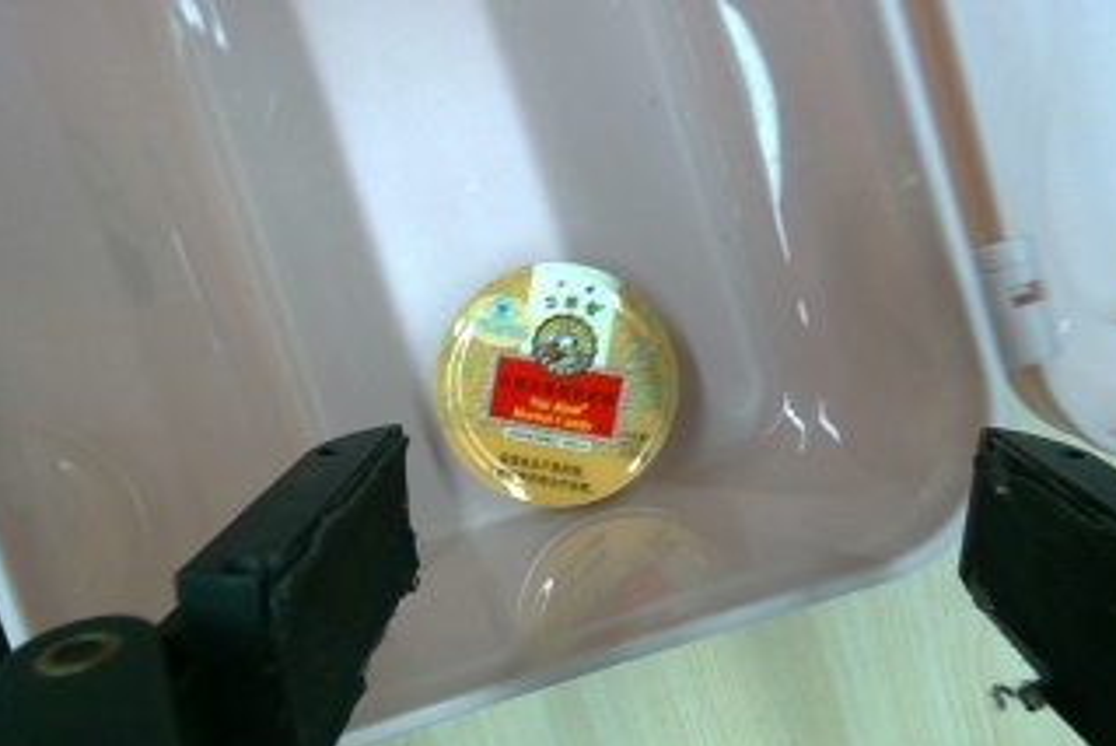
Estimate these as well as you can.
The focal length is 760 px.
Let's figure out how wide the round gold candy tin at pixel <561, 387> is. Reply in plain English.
Probably around 68 mm.
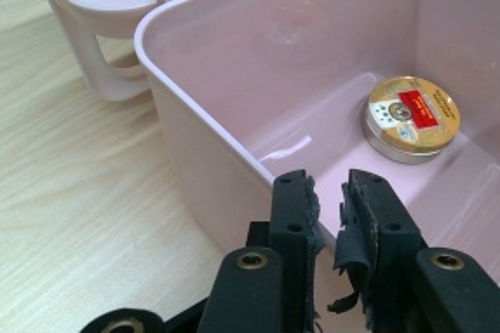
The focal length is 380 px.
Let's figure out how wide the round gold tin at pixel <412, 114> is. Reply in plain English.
Probably around 71 mm.
